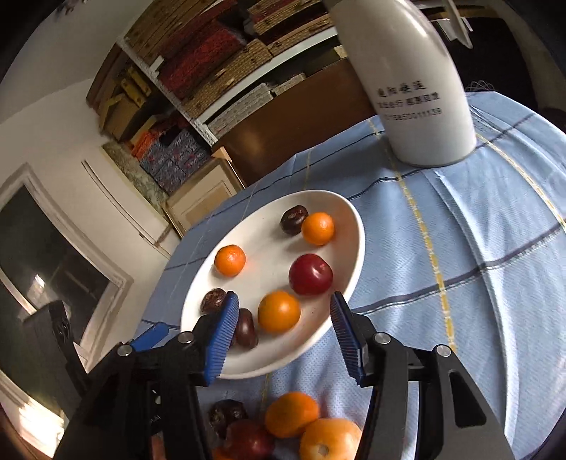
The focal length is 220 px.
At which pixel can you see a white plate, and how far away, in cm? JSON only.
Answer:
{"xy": [262, 247], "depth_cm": 31.8}

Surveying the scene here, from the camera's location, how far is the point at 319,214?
0.229 m

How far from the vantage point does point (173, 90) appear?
0.786m

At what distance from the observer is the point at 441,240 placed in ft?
0.522

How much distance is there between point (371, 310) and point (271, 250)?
16.7cm

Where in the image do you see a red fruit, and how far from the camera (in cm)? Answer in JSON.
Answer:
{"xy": [311, 274], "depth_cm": 18.5}

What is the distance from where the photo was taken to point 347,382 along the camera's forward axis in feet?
0.437

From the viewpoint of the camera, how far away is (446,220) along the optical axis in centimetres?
16.6

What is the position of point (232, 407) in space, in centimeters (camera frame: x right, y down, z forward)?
(-4.6, 14.6, 14.7)

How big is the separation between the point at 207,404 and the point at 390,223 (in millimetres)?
284

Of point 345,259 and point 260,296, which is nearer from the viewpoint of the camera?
point 345,259

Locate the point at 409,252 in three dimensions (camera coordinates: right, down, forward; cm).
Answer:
(11.3, 1.0, 17.6)

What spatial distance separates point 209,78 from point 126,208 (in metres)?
0.958

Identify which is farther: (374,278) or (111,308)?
(111,308)

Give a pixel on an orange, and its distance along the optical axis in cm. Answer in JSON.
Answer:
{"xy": [279, 311], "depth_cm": 17.9}

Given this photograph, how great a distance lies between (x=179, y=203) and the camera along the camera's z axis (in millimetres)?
1291

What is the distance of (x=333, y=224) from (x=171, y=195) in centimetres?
139.1

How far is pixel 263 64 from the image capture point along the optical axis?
0.762 metres

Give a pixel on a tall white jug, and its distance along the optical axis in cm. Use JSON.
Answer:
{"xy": [417, 88], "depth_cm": 15.7}

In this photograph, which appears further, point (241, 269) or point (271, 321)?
point (241, 269)

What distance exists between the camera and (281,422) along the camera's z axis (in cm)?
10.9
